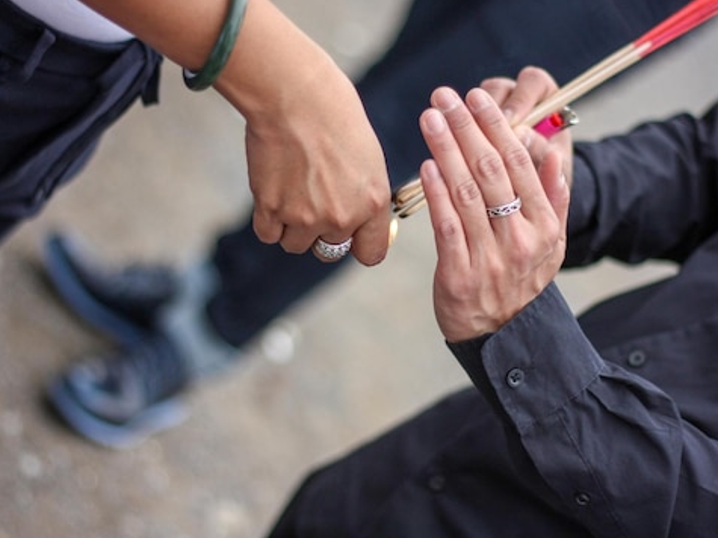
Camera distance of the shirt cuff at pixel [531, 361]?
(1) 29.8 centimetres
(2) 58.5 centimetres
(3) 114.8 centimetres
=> (3) 114.8 centimetres
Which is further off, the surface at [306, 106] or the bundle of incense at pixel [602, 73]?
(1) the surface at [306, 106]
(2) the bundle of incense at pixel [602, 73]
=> (2) the bundle of incense at pixel [602, 73]
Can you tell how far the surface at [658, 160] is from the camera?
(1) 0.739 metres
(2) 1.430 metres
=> (2) 1.430 metres
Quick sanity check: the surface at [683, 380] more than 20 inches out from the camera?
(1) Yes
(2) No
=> (1) Yes
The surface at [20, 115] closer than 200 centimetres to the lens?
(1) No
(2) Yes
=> (2) Yes
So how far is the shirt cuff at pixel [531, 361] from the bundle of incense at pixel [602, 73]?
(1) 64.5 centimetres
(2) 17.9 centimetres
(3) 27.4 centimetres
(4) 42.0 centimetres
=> (3) 27.4 centimetres
